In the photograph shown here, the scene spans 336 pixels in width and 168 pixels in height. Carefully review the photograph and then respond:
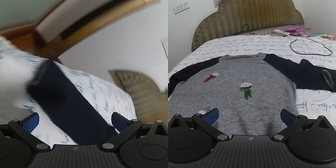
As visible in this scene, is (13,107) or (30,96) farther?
(30,96)

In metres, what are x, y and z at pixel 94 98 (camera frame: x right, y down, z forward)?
(0.031, 0.041, 0.317)

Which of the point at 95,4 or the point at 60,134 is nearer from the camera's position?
the point at 60,134

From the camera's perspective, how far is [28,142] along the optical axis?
0.059m

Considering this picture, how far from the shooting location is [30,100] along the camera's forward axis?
15.2 centimetres

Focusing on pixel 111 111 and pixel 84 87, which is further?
pixel 111 111

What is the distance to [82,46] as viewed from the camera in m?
0.890

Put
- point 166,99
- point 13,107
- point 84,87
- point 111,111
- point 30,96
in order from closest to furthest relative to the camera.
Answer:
point 13,107, point 30,96, point 84,87, point 111,111, point 166,99

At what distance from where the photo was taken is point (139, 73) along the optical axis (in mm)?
884

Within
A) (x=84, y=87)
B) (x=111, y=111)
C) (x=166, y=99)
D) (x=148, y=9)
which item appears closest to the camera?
(x=84, y=87)

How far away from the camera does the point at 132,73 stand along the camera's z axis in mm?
889

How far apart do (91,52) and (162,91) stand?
2.593ft

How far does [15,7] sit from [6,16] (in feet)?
0.301

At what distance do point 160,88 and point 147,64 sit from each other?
0.973ft

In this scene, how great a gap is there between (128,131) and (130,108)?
70.0 centimetres

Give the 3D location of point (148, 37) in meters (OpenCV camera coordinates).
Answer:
(0.523, -0.366, 0.729)

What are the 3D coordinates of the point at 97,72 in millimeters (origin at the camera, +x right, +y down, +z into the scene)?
(121, -101, 975)

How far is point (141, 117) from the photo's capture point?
3.459ft

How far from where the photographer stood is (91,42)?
2.806 ft

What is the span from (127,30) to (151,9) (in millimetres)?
295

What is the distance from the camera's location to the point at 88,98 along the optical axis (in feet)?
0.966

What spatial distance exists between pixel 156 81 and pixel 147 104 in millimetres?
234

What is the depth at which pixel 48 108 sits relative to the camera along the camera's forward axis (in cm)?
17.4
